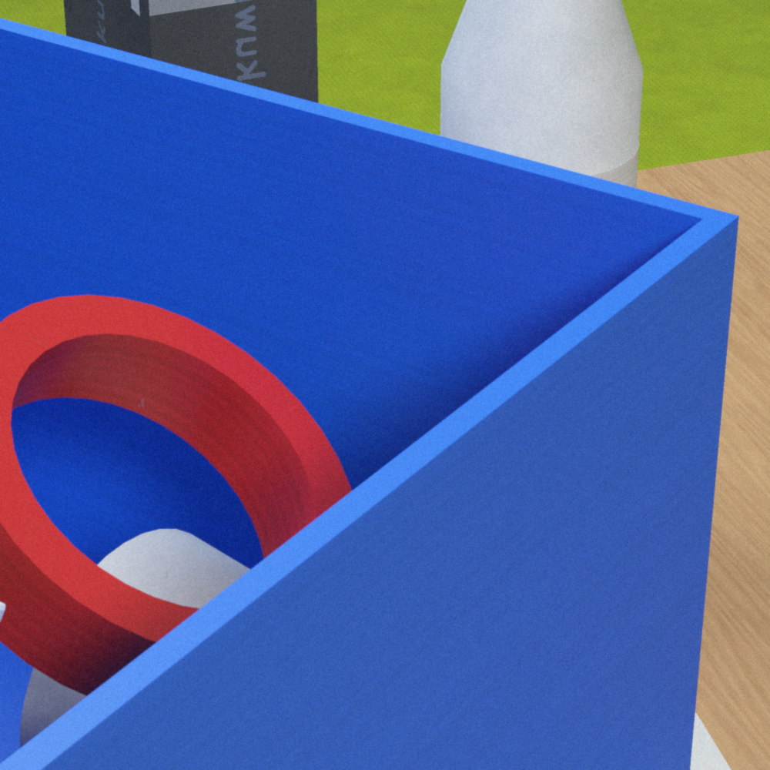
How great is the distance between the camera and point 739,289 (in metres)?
0.828

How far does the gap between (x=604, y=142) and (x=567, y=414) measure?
0.693ft

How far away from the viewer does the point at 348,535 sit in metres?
0.376

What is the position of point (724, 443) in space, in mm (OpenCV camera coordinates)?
(114, 20, 731)

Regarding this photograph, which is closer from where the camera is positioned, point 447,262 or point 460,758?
point 460,758

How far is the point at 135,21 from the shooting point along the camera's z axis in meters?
0.699

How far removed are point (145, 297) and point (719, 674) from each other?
0.195 m

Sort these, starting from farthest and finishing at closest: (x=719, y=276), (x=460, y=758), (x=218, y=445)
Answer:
(x=218, y=445) > (x=719, y=276) > (x=460, y=758)

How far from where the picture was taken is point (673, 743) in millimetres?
545

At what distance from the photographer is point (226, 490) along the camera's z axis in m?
0.610

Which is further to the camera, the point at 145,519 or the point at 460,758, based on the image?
the point at 145,519

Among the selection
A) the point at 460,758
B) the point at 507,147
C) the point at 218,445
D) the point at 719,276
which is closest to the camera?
the point at 460,758

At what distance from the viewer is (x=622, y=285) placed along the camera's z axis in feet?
1.489

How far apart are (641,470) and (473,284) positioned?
2.94 inches

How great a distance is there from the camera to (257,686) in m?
0.365

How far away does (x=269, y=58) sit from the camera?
70.8cm

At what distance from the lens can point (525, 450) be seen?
0.426m

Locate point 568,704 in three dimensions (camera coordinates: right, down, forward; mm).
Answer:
(41, 71, 481)

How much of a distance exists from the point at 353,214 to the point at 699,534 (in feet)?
0.380

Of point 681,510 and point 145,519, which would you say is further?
point 145,519

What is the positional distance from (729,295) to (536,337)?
53 millimetres

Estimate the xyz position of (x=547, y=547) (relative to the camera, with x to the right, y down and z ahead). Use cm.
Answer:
(3.4, 3.4, 44.8)

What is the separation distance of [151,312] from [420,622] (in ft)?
0.448
